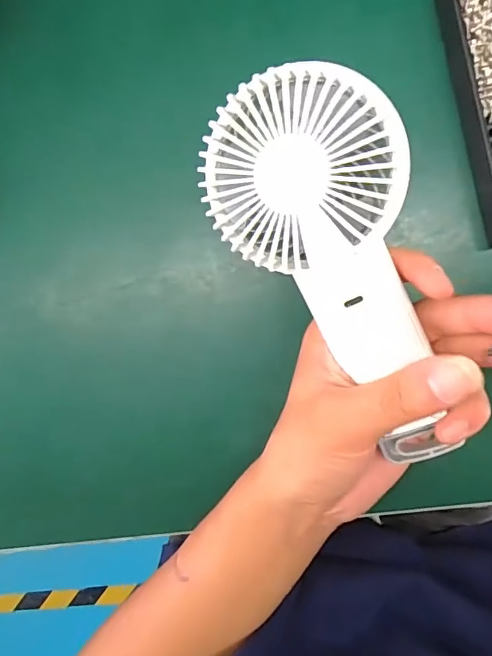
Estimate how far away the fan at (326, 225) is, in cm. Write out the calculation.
Endpoints: (320, 60), (394, 463)
Real size ≈ 17.1 cm
Apparent size = √((394 - 320)² + (463 - 60)²) = 410 px
Focal length ≈ 480 px
Depth = focal length × real size / apparent size = 480 × 17.1 / 410 = 20.0 cm
